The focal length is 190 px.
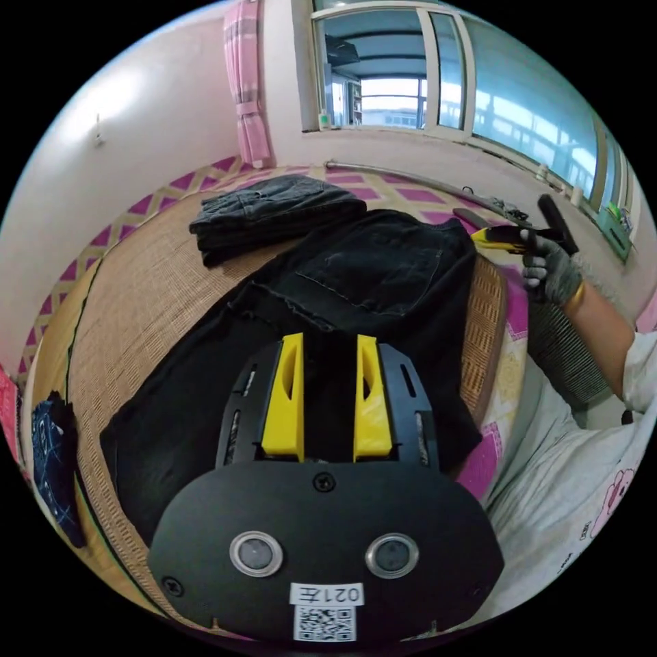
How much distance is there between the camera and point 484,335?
214mm

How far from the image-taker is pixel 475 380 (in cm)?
18.4

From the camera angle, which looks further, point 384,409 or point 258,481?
point 384,409

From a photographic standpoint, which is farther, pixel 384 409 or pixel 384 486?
pixel 384 409

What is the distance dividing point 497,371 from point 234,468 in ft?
0.927

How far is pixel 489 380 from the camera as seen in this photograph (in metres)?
0.185

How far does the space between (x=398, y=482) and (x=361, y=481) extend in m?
0.011

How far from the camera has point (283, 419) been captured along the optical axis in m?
0.071

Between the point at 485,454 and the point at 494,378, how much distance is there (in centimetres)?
9.4

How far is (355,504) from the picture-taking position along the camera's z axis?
0.133 ft

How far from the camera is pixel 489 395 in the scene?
176mm

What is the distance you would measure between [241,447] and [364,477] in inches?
1.75

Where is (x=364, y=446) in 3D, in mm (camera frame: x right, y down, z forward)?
(12, 40, 63)

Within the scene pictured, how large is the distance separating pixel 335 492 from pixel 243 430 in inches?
1.65

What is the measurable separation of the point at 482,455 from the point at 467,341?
13.7 cm

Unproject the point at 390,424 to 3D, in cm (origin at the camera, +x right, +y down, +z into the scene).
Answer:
(2.3, 3.5, 7.0)

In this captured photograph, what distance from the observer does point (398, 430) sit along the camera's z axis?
0.220 ft

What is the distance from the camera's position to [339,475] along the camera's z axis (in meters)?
0.048

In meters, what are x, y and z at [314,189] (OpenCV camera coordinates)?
(-0.035, -0.286, 0.315)

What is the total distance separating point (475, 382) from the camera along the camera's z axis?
183 mm
